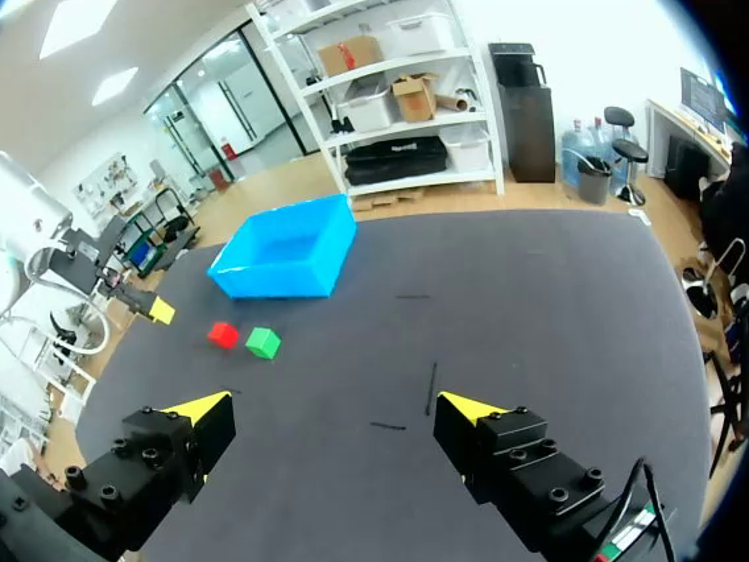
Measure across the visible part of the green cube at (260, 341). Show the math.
Actual size ≈ 4.3 cm
Edges: (249, 335), (277, 350)
Size in pixels = √((277 - 249)² + (350 - 335)²) = 32 px
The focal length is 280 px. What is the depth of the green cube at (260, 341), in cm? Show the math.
Distance = focal length · actual size / size in pixels = 280 · 4.3 / 32 = 37.6 cm
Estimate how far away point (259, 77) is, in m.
2.68
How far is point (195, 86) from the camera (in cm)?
281.8
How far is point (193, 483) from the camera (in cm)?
6.7
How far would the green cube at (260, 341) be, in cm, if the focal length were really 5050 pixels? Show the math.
Distance = focal length · actual size / size in pixels = 5050 · 4.3 / 32 = 678.6 cm
